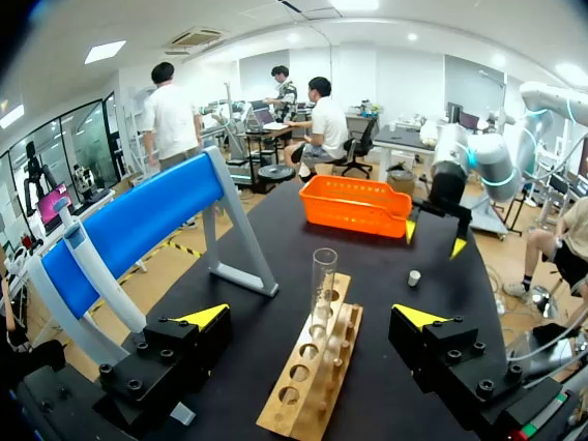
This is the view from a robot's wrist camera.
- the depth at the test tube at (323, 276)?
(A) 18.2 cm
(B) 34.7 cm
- (A)
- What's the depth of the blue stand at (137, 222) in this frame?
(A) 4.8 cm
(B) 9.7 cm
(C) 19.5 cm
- (C)
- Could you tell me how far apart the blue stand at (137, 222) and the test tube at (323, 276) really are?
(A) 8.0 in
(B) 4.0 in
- (A)
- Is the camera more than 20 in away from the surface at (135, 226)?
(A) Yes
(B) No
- (B)
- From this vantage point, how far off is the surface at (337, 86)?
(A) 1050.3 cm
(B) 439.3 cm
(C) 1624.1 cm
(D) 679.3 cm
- (B)
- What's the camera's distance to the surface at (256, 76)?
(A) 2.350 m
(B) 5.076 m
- (B)
